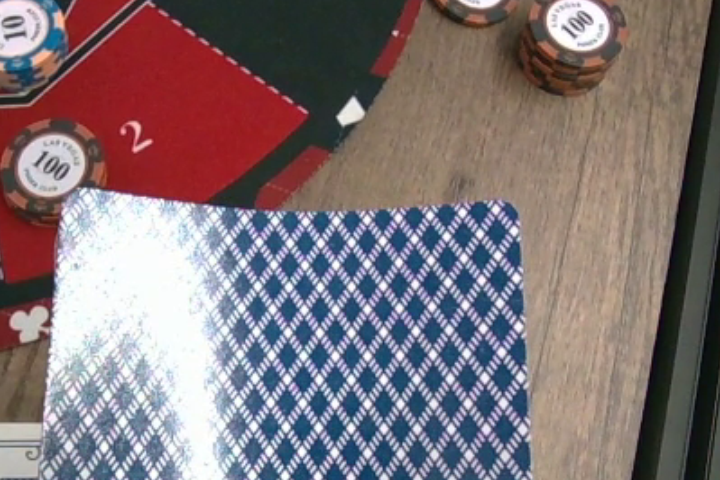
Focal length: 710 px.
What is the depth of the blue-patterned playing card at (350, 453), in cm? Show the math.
Physical size ≈ 5.6 cm
Opposite edges: (45, 452), (530, 454)
Apparent size = sqrt((530 - 45)^2 + (454 - 452)^2) = 485 px
Depth = focal length * physical size / apparent size = 710 * 5.6 / 485 = 8.2 cm
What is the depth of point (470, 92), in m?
0.299
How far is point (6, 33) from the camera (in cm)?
28.1
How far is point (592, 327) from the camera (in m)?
0.272
